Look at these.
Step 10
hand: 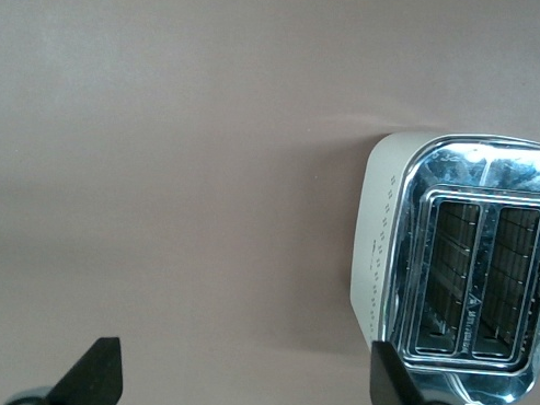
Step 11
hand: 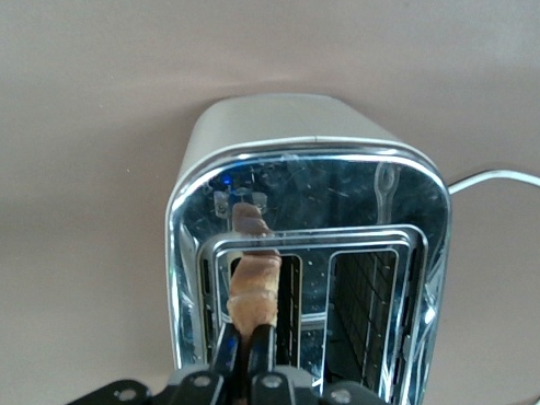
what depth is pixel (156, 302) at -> around 16.9 in
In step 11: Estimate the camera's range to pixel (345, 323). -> around 12.3 in
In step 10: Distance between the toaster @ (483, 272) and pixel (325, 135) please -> around 9.5 in
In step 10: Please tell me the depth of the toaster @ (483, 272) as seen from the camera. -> around 14.2 in
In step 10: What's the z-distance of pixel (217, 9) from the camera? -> around 19.5 in
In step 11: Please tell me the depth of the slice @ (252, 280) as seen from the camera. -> around 6.2 in
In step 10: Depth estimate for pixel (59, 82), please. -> around 20.3 in
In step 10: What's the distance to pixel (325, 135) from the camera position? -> around 20.4 in
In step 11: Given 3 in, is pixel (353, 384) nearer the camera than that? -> no
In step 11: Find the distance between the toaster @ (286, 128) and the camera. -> around 8.9 in
